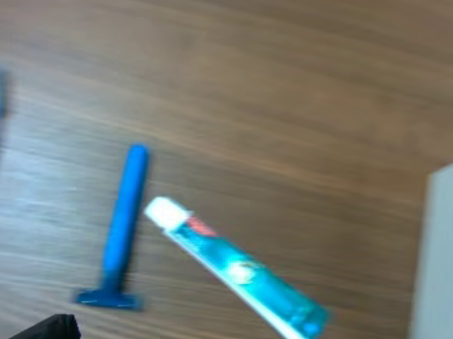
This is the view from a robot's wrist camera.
The blue plastic razor located at (106, 296) lies to the gripper's left.
Projected onto the approach axis, the distance from the fingertips to the small toothpaste tube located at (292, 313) comes to fifteen centimetres.
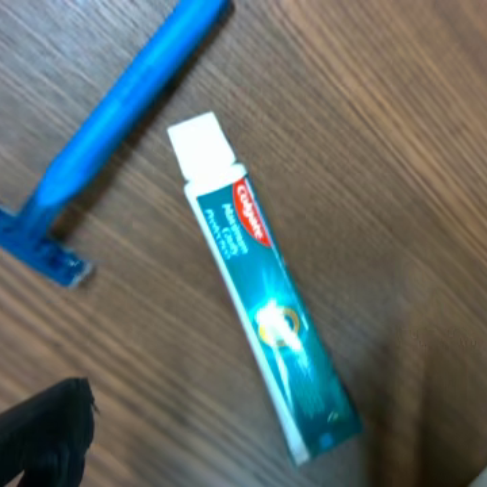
The blue plastic razor lies to the gripper's left.
Projected onto the approach axis, the distance from the fingertips to the toothpaste tube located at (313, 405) comes to six centimetres.
